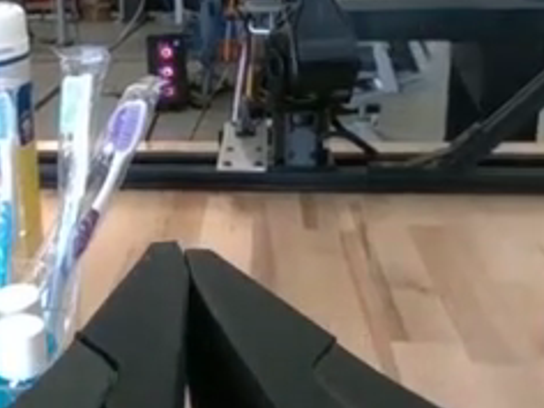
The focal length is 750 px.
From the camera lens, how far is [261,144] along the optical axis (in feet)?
2.441

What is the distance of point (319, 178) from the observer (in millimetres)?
709

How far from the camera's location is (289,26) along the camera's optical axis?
2.235 feet

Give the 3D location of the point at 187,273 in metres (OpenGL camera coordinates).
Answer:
(-0.011, -0.009, -0.097)

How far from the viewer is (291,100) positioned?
0.715 meters

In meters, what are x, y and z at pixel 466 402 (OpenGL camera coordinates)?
(0.098, -0.102, -0.426)

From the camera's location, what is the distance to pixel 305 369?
0.238ft

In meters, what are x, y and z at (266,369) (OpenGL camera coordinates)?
(-0.001, -0.015, -0.072)

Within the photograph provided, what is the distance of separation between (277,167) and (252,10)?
0.149 metres

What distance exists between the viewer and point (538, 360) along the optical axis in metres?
0.469

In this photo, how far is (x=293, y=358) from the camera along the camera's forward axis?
75 millimetres

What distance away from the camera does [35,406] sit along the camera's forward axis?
0.061 m

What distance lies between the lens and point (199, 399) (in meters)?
0.093
